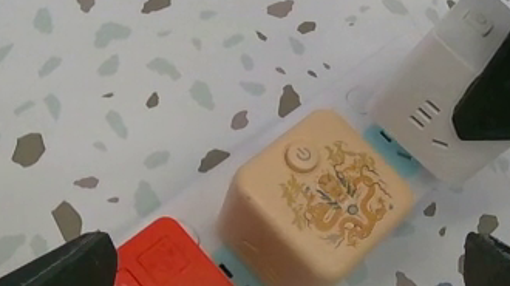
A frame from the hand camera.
### The arm sets a ruler down so it separates the white socket adapter at (414, 105) from the beige cube at (308, 206). Which side of the ruler is the beige cube at (308, 206) on in the image, left or right?
Left.

### If you stuck a marker halfway between the beige cube at (308, 206) and the white socket adapter at (414, 105), which side of the marker would the beige cube at (308, 206) be on, right or left?
Left.

